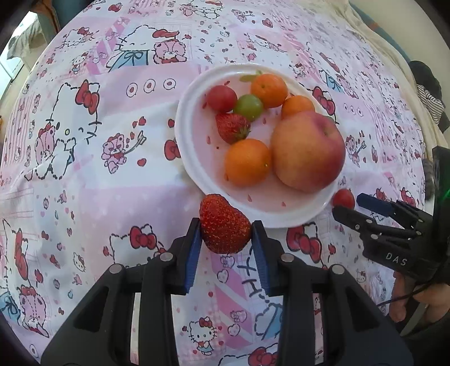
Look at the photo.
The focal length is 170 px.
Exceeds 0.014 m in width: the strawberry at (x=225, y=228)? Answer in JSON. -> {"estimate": true}
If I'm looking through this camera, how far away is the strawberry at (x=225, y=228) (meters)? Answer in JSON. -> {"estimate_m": 0.103}
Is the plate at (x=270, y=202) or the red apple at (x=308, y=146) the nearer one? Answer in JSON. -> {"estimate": "red apple"}
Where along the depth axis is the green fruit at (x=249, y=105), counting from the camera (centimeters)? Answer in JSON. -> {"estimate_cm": 17.1}
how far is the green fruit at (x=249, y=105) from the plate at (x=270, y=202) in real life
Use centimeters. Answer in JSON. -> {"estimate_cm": 10.3}
